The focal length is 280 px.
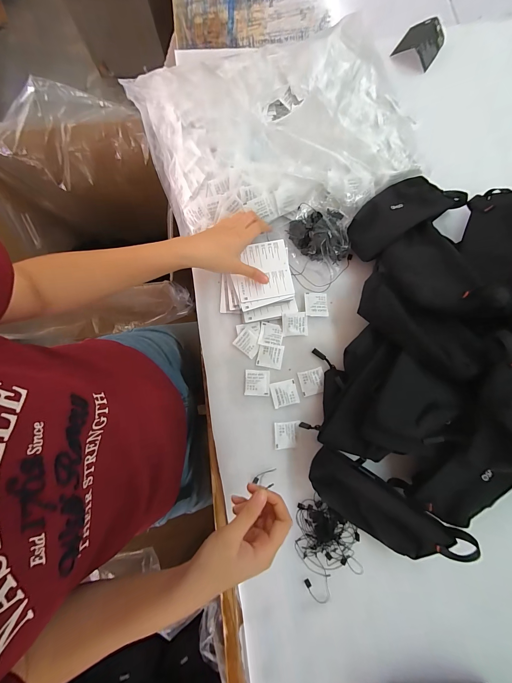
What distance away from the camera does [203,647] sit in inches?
20.16

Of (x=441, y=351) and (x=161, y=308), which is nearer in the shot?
(x=441, y=351)

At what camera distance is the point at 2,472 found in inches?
8.08

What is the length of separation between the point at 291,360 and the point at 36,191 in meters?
1.049

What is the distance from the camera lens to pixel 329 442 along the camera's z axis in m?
0.374

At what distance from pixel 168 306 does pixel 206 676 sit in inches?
35.30

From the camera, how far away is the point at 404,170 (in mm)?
482

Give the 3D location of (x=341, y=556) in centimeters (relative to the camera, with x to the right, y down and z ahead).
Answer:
(12.1, 30.5, 39.0)

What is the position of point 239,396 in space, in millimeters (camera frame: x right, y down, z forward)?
(-27, 89, 442)

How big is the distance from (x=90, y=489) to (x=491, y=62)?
97.4 cm

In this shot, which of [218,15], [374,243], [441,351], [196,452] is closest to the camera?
[441,351]

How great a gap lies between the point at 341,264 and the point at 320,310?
9.5 cm

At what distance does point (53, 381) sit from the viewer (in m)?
0.251

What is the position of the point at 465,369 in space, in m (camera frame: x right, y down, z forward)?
(0.255, 0.034, 0.334)

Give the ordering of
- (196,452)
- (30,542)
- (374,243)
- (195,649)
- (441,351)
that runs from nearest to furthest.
1. (30,542)
2. (441,351)
3. (374,243)
4. (196,452)
5. (195,649)

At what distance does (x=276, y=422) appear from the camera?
0.426m

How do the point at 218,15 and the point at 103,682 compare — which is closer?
the point at 218,15

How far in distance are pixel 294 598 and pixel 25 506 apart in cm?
37.1

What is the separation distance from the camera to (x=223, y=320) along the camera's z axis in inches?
18.52

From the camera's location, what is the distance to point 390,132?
1.628ft

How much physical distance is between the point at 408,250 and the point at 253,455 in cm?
39.2

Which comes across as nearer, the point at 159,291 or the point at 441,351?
the point at 441,351

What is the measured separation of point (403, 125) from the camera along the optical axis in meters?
0.508
